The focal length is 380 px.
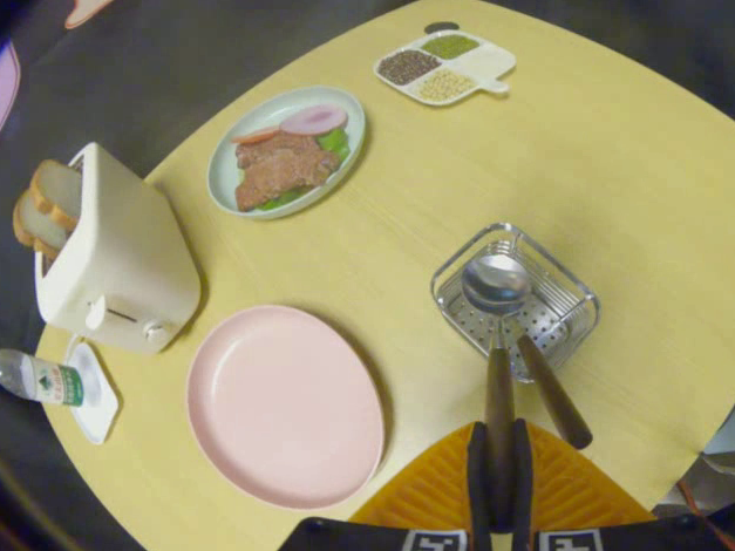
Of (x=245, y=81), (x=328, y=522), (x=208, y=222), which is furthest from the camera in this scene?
(x=245, y=81)

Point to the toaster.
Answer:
(121, 257)

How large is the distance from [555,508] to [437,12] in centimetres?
80.0

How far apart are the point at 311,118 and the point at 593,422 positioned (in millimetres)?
504

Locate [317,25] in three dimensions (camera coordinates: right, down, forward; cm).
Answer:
(-15.3, -53.3, 58.6)

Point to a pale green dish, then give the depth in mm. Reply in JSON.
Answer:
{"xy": [226, 175], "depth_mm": 461}

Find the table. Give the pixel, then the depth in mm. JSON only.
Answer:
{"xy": [569, 157], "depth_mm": 372}

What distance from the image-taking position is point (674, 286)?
0.941 ft

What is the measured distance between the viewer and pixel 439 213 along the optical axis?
38.5 cm

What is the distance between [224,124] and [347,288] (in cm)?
38.1

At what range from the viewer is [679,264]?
292 mm

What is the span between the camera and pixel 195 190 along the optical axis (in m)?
0.48

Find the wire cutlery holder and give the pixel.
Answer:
(516, 300)

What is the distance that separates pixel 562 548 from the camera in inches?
2.04

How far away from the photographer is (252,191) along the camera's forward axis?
0.41m

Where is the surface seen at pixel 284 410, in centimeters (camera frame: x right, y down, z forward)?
(-8.8, 14.2, 34.1)

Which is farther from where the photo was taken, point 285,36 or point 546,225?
point 285,36

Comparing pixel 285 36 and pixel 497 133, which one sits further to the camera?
pixel 285 36

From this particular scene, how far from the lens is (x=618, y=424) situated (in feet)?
0.85

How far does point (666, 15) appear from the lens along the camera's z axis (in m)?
0.39

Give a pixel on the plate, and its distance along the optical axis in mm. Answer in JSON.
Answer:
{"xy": [285, 406], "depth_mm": 343}

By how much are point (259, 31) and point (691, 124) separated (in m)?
0.73
